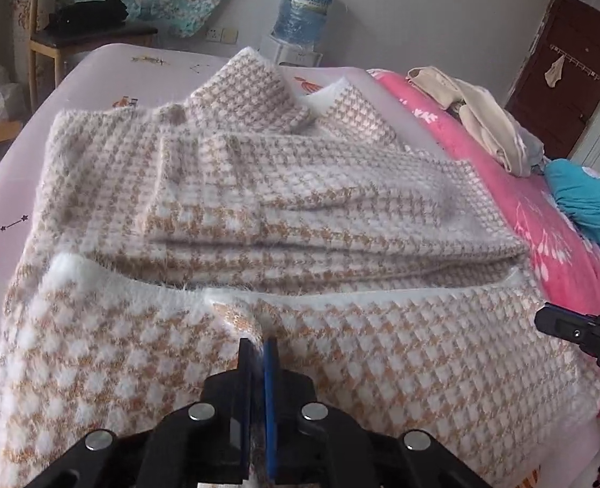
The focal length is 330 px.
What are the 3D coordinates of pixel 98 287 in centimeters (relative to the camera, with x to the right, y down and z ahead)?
(-9.8, 2.0, 13.9)

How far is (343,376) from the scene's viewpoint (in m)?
0.142

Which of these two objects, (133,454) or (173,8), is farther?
(173,8)

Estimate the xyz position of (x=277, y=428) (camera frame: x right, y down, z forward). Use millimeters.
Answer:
(-5, 47, 75)

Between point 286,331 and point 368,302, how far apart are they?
5.3 cm

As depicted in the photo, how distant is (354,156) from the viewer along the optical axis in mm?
307

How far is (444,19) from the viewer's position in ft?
5.625

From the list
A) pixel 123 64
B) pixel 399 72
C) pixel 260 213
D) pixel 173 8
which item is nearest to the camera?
pixel 260 213

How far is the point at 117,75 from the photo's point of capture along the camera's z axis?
1.222 feet

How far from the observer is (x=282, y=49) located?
4.801 ft

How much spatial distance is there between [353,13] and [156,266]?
2028mm

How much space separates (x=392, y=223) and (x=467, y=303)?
8.2 cm

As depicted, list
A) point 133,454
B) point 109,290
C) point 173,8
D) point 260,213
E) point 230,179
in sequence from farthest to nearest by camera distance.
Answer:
point 173,8
point 230,179
point 260,213
point 109,290
point 133,454

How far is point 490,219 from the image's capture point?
35.7 cm

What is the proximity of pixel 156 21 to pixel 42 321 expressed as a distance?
1.731 metres

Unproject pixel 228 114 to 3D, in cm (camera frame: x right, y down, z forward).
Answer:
(-7.1, -13.6, 32.0)

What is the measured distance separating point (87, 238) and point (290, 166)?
166 millimetres

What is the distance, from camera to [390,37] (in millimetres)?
1767

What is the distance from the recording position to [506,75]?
2182mm

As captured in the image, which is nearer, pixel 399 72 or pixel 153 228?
pixel 153 228

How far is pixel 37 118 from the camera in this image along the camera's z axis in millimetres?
257

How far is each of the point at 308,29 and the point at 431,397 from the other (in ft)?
5.751

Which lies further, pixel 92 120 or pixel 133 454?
pixel 92 120
